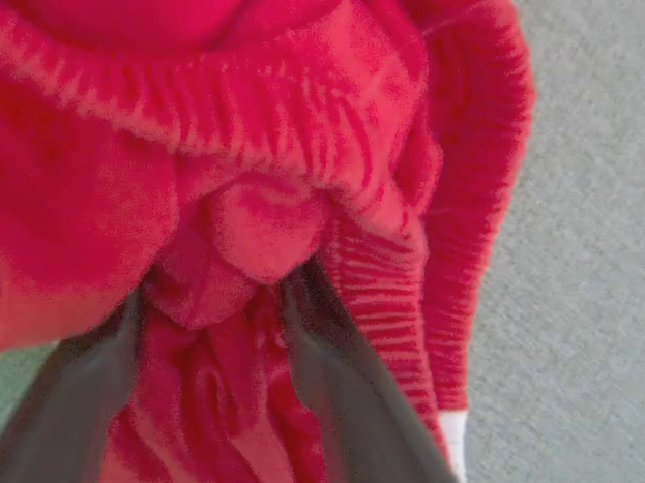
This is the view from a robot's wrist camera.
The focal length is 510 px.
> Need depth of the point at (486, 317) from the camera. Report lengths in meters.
0.141 m
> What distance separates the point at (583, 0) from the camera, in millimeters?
150 mm
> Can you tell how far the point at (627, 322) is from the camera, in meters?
0.165 m
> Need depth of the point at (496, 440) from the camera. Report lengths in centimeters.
14.6 cm
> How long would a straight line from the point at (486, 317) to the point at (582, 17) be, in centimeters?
8.3 cm
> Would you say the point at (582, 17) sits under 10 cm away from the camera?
No
